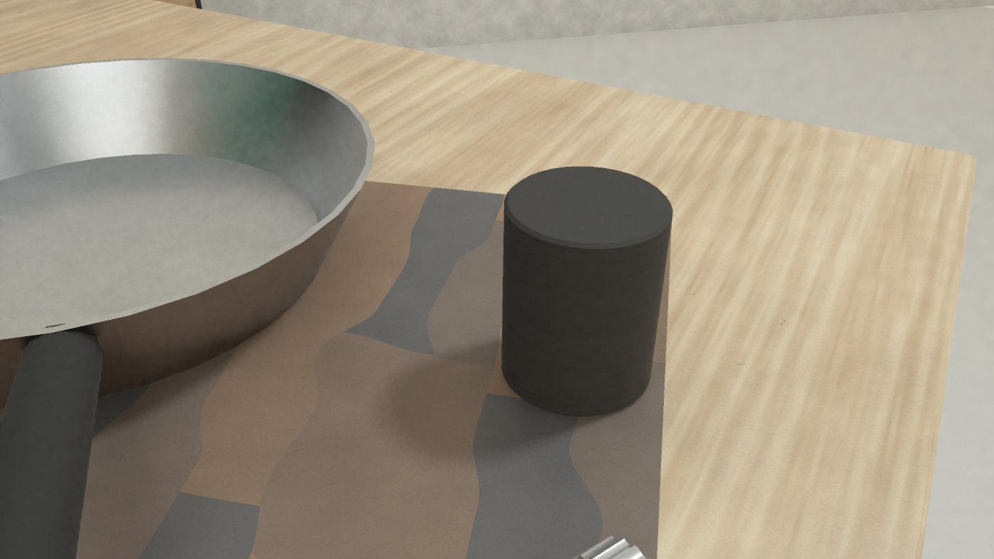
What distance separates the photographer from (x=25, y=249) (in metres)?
0.371

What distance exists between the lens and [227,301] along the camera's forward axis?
290mm

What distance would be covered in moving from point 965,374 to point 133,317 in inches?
72.97

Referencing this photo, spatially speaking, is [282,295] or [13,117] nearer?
[282,295]

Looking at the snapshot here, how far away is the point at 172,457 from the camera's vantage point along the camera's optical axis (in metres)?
0.276

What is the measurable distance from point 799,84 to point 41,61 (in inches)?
115.50

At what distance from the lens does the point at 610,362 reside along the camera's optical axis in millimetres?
281

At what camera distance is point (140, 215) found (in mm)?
396

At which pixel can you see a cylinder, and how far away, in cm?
(582, 287), 26.4 cm

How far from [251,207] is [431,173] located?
0.091 m

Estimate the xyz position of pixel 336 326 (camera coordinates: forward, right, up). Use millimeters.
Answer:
(334, -61, -18)

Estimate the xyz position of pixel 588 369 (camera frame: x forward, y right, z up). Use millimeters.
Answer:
(281, 29, -29)

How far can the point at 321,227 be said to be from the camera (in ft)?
1.008

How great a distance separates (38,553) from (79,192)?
282 mm

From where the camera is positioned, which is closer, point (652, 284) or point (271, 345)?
point (652, 284)

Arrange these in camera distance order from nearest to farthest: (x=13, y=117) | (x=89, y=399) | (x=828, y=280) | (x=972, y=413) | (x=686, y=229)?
(x=89, y=399) < (x=828, y=280) < (x=686, y=229) < (x=13, y=117) < (x=972, y=413)

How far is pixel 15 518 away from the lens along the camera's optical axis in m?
0.176

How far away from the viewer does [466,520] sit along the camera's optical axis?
25.6 centimetres
